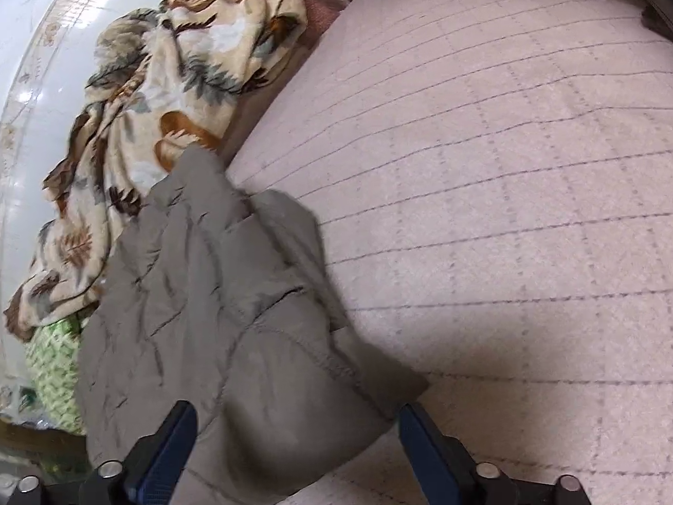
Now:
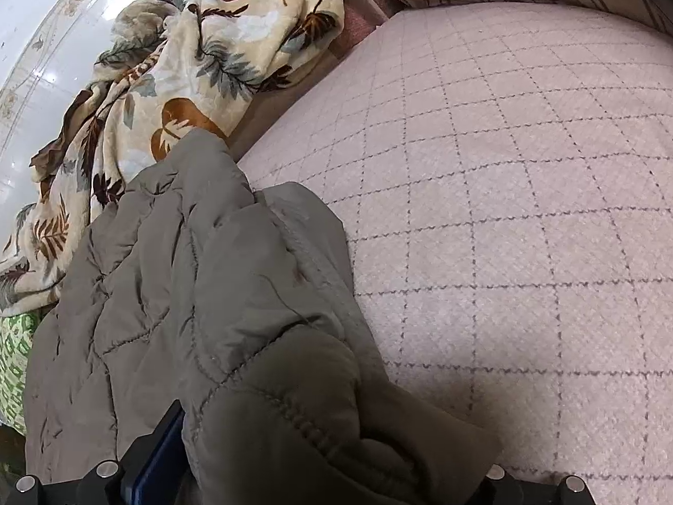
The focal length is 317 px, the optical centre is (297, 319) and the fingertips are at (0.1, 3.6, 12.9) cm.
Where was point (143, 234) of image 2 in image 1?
[165, 240]
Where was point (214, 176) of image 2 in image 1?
[217, 193]
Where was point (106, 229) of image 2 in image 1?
[135, 240]
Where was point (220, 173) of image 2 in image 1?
[221, 192]
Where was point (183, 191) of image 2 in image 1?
[191, 202]
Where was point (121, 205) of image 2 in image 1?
[141, 218]
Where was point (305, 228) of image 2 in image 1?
[281, 224]
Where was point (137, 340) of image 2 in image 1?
[173, 319]
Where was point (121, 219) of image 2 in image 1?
[145, 229]
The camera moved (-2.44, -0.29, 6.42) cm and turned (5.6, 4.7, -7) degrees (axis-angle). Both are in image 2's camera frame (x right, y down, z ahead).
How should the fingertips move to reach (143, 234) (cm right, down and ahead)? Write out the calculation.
Match in image 1: (165, 240)
Lens distortion: significant, but it mostly cancels in the depth
Corrected for the turn = (165, 240) rotated by (-5.6, -4.7, 7) degrees = (146, 253)
Parallax in y = 253 - 234 = 19 px
Pixels from centre = 253 - 319 = -66 px
Depth = (focal length * move down - pixels from centre * move ahead) / parallax = (317 * (-0.29) - (-66) * 6.42) / 19 = (-91.93 - (-423.72)) / 19 = 331.79 / 19 = 17.5 cm
Right of the camera ≈ -9.6 cm
Down from the camera ≈ -5.3 cm
From the fingertips = (right, down, depth) - fingertips = (-9.6, -5.3, 17.5) - (0.1, 3.6, 12.9) = (-9.7, -8.9, 4.6) cm
Between the fingers? no
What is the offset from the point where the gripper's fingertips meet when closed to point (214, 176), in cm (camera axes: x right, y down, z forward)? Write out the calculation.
Match in image 1: (217, 193)
Lens distortion: significant, but it mostly cancels in the depth
Corrected for the turn = (217, 193) rotated by (-5.6, -4.7, 7) degrees = (206, 215)
Parallax in y = 215 - 176 = 39 px
Pixels from centre = 215 - 319 = -104 px
Depth = (focal length * move down - pixels from centre * move ahead) / parallax = (317 * (-0.29) - (-104) * 6.42) / 39 = (-91.93 - (-667.68)) / 39 = 575.75 / 39 = 14.8 cm
Right of the camera ≈ -4.3 cm
Down from the camera ≈ -7.4 cm
From the fingertips = (right, down, depth) - fingertips = (-4.3, -7.4, 14.8) - (0.1, 3.6, 12.9) = (-4.4, -11.0, 1.9) cm
Between the fingers? no
